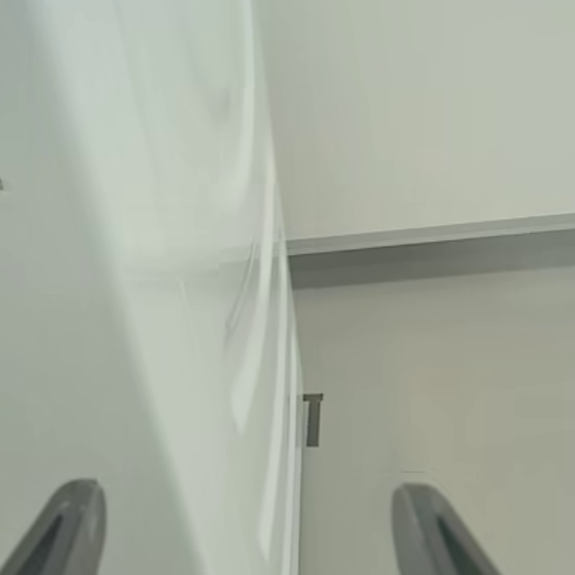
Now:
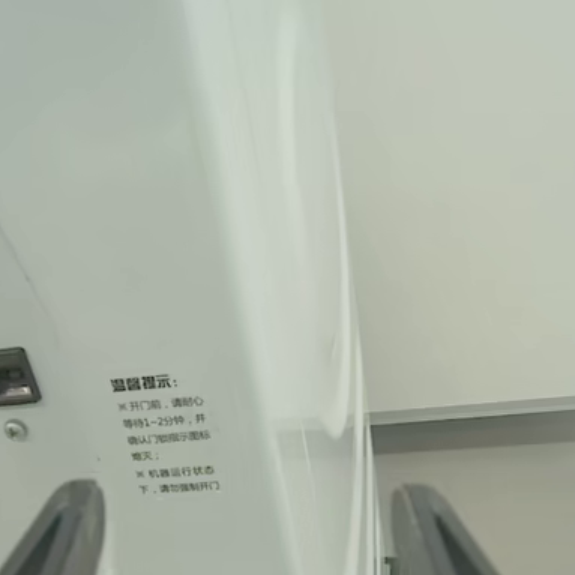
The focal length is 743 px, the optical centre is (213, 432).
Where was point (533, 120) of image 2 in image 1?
out of view
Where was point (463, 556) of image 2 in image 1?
on the gripper
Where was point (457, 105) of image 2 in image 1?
out of view
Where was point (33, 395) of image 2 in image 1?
out of view
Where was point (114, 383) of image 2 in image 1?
out of view
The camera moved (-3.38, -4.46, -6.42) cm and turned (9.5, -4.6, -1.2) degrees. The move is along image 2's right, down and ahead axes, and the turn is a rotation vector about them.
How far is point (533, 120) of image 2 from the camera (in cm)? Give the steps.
Same point in image 1: out of view, so can't triangulate
Depth by eye ≈ 67.9 cm
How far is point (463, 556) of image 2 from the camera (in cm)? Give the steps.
Same point in image 1: it moves with the camera, so can't triangulate
Depth by eye ≈ 9.4 cm
